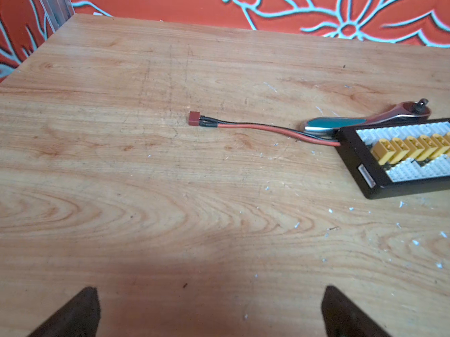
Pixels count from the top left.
* **gripper-frame up/down to the connector board near (437, 155):** up 0.7 centimetres
* **the connector board near (437, 155) L-R distance from jaws:** right 20.4 centimetres
* **lens-to-connector board near (437, 155) distance:** 20.2 centimetres
